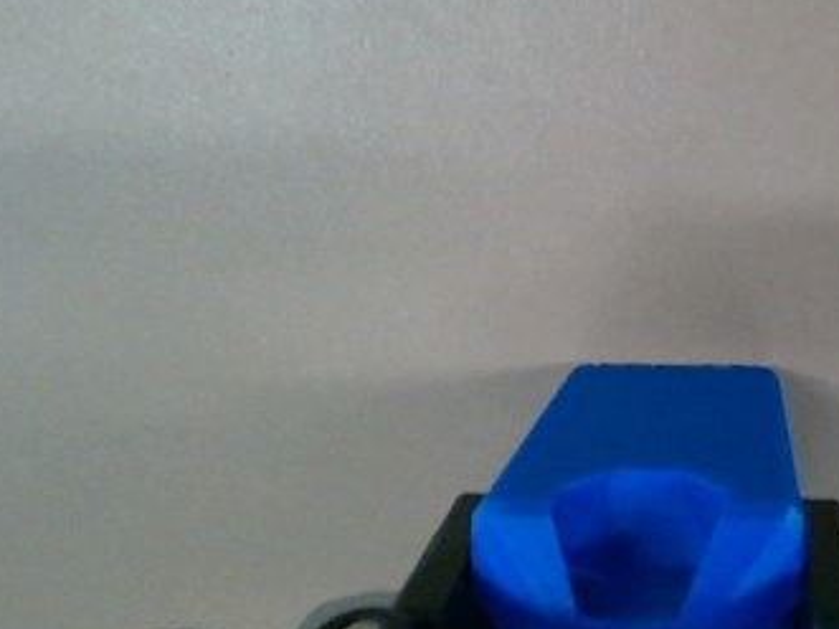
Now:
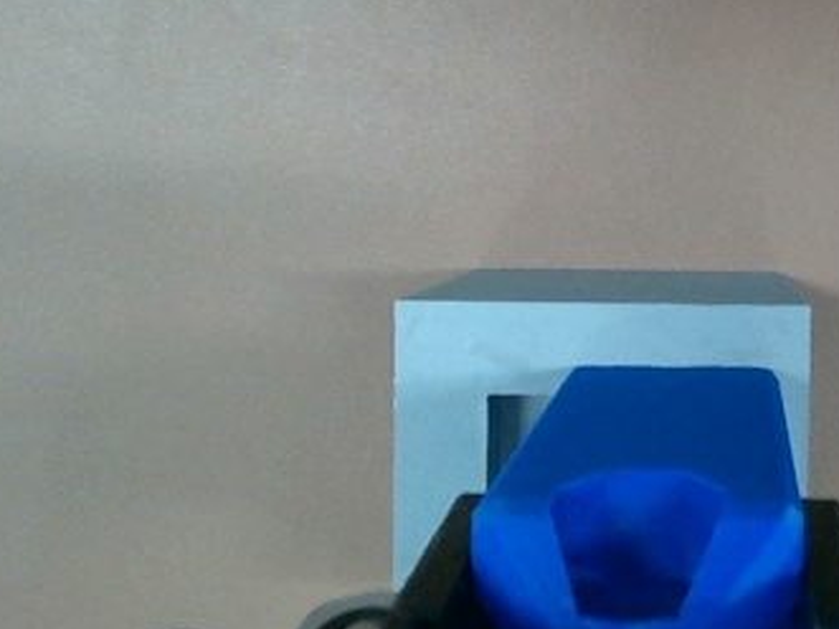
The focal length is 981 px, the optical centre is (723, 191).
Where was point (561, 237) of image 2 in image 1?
out of view
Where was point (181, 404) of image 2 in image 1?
out of view
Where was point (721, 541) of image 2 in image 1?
moved
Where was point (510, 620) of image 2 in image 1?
on the gripper
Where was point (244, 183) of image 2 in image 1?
out of view
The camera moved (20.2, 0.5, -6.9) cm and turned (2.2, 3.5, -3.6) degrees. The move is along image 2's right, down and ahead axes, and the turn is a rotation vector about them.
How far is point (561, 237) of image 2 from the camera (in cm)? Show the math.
In image 1: out of view, so can't triangulate
Depth ≈ 29.0 cm
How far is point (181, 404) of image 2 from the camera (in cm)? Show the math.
In image 1: out of view, so can't triangulate
Depth ≈ 28.6 cm
